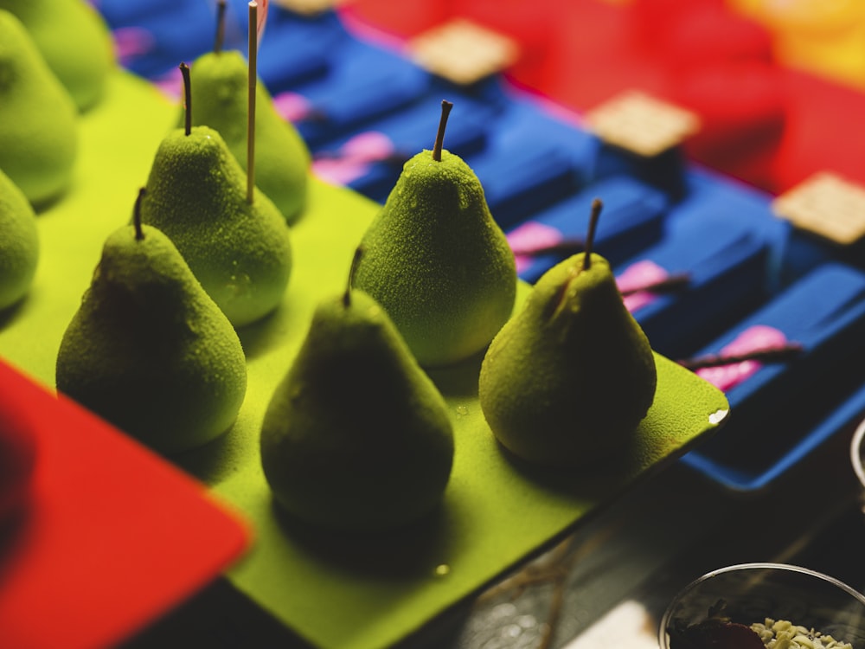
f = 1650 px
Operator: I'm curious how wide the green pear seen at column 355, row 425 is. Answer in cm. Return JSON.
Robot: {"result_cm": 5.5}
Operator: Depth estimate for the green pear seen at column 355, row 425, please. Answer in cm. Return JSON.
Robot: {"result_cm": 47.7}
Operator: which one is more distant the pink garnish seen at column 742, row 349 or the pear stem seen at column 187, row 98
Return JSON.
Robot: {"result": "pink garnish"}
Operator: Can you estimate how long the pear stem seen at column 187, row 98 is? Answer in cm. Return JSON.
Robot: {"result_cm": 2.2}
